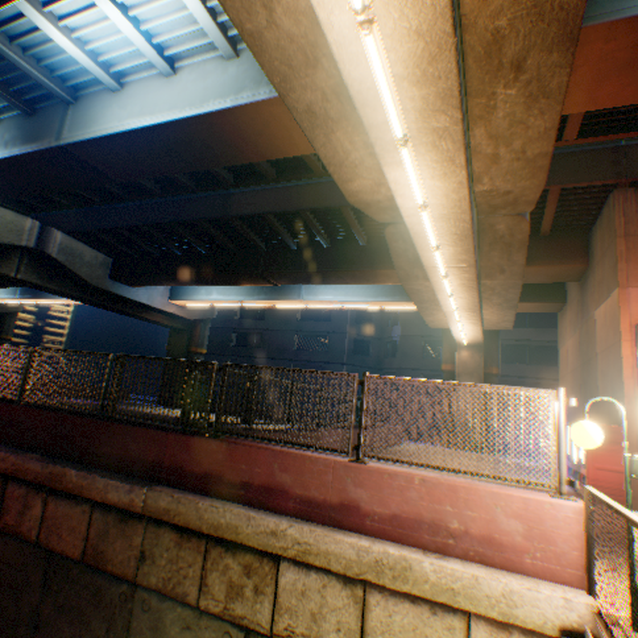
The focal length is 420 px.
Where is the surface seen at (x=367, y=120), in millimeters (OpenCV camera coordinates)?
(755, -3204, 6759)

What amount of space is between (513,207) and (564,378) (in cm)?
1245

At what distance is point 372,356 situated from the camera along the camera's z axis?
41957 millimetres

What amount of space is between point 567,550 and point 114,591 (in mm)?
6580

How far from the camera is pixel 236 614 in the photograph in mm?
5933

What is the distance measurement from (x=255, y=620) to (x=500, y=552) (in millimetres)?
3345

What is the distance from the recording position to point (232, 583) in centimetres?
604

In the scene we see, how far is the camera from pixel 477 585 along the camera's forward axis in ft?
16.1

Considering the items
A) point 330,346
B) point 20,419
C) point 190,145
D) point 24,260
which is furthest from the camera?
point 330,346

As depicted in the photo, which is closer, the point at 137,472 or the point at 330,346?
the point at 137,472

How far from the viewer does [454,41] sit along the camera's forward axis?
520cm

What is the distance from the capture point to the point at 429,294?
61.5 feet

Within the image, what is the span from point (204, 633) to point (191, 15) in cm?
1116

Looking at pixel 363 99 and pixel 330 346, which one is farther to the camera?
pixel 330 346

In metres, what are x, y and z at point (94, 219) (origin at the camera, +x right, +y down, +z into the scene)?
(-11.89, -5.27, 21.29)

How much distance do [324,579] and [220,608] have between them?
65.9 inches

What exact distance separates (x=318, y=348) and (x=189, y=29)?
34.6m

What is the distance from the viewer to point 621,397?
11.9 metres

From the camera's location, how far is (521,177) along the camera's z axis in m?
9.16

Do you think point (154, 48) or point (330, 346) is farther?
point (330, 346)

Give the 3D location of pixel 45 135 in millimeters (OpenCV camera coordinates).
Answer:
(-7712, -5185, 11187)

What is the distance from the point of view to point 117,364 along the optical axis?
26.5 feet

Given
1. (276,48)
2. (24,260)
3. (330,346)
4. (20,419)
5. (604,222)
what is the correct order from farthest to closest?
(330,346), (24,260), (604,222), (20,419), (276,48)
